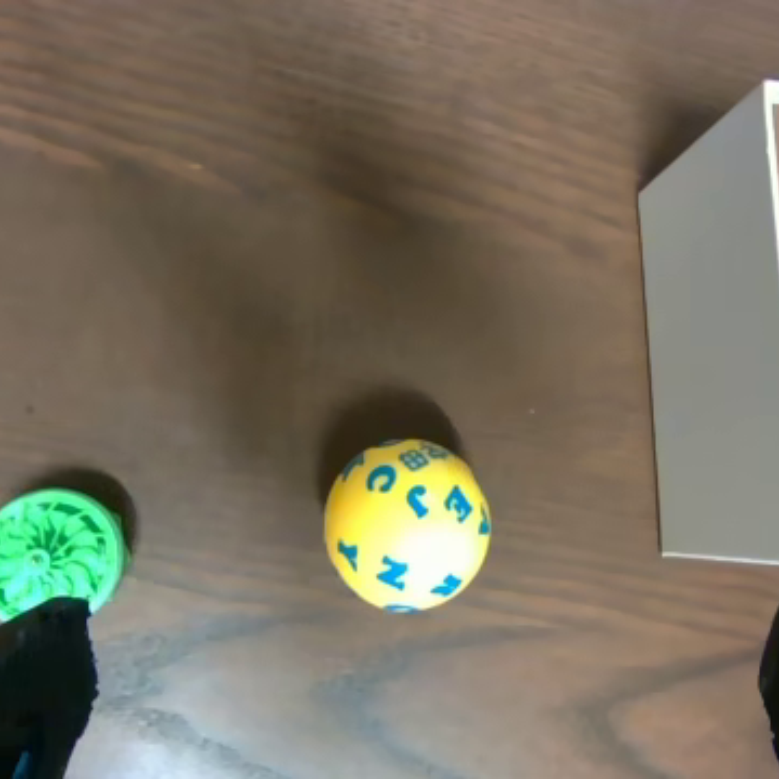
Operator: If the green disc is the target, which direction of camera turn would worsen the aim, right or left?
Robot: right
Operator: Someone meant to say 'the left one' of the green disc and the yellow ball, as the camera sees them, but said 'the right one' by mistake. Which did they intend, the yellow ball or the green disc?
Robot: the green disc
